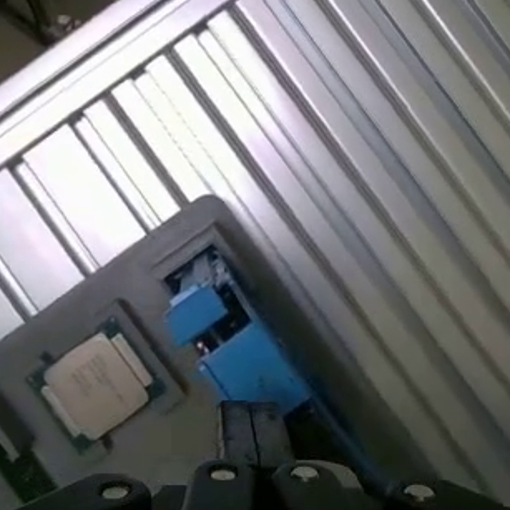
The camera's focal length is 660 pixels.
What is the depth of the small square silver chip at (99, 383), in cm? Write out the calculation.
Real span ≈ 4.7 cm
Edges: (58, 414), (137, 356)
Span in pixels = sqrt((137 - 58)^2 + (414 - 356)^2) = 98 px
Distance from the camera = focal length * real span / span in pixels = 660 * 4.7 / 98 = 31.7 cm
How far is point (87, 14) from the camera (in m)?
1.155
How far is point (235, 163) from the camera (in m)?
0.337
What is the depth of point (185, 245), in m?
0.323
